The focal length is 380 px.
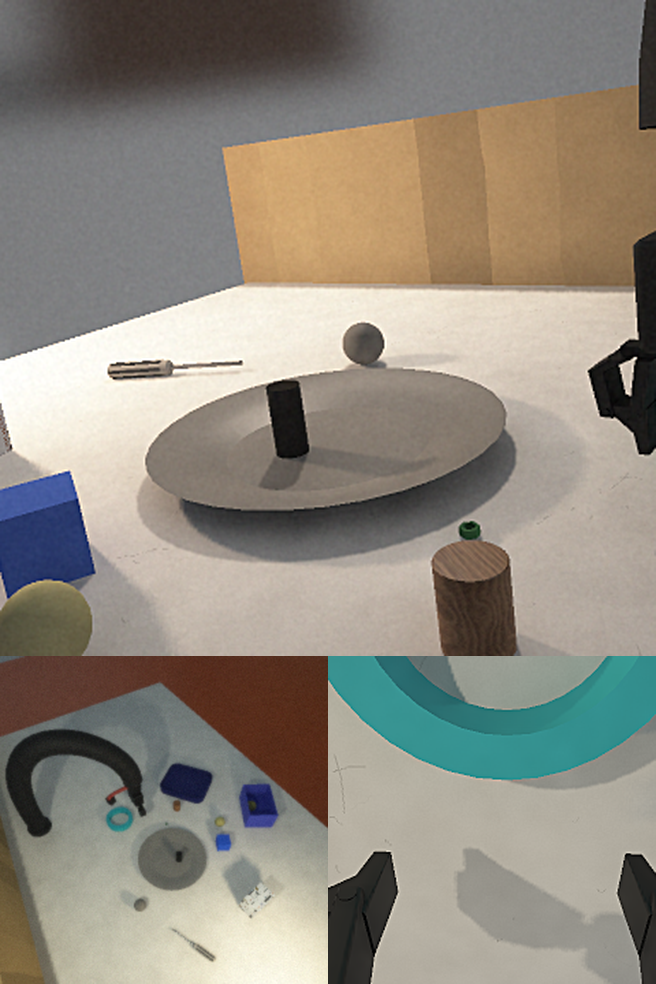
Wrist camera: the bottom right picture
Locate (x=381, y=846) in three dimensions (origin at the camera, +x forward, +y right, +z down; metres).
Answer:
(0.162, -0.045, 0.011)

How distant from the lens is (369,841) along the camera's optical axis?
161 millimetres

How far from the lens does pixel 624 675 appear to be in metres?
0.099

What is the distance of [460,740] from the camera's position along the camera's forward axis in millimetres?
110

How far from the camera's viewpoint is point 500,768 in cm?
11.4

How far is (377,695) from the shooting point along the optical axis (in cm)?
10.3

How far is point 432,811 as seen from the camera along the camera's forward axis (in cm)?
15.2

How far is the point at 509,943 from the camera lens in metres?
0.194

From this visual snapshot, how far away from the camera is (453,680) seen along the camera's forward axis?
4.87 inches

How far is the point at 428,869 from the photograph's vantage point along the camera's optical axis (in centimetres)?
16.9
